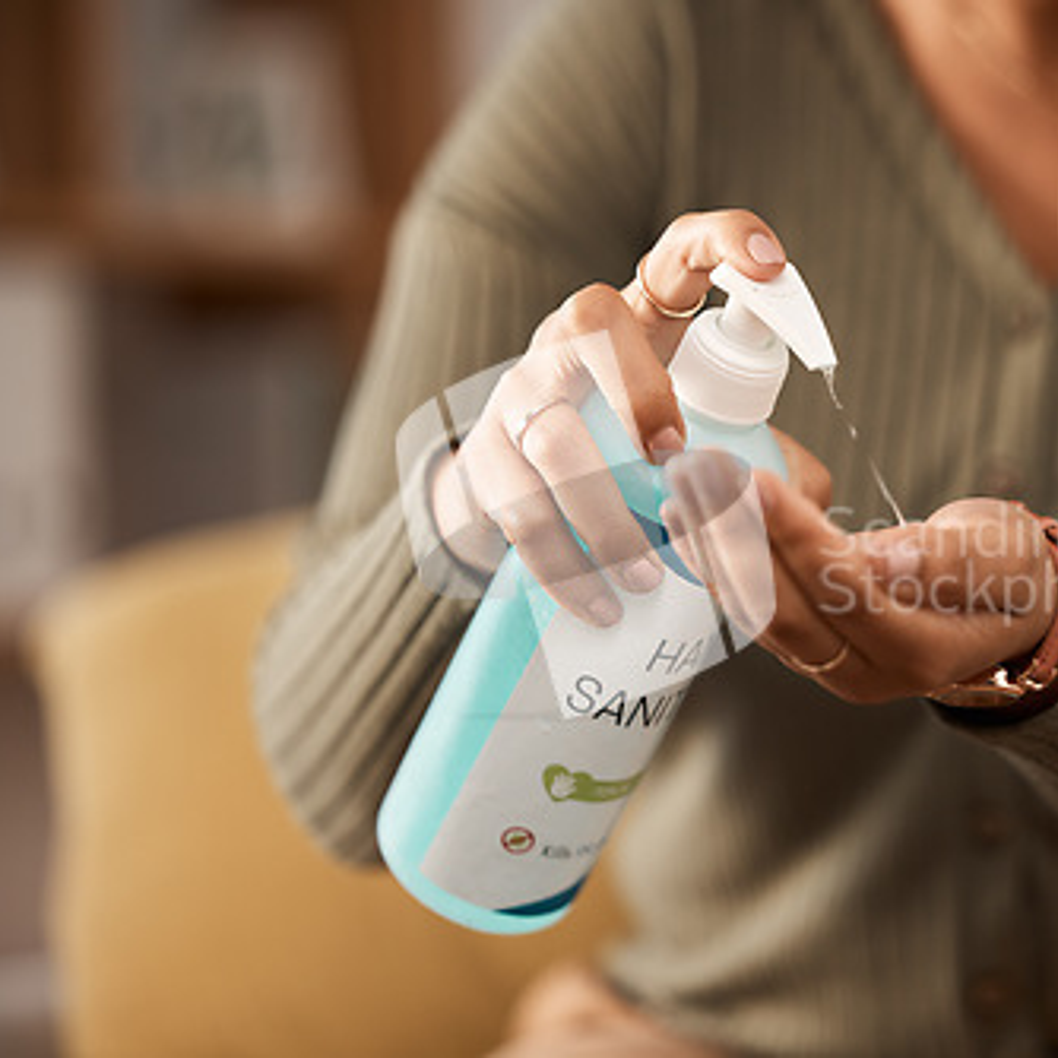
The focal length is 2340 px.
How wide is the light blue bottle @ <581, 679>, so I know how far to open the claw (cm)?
~6.1 centimetres
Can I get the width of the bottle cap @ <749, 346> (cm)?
~3.4 centimetres
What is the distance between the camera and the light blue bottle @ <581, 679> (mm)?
~638 millimetres
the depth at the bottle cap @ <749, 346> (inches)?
~24.7 inches
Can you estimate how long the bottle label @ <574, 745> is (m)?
~0.110 metres
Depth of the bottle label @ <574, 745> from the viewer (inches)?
~25.7 inches
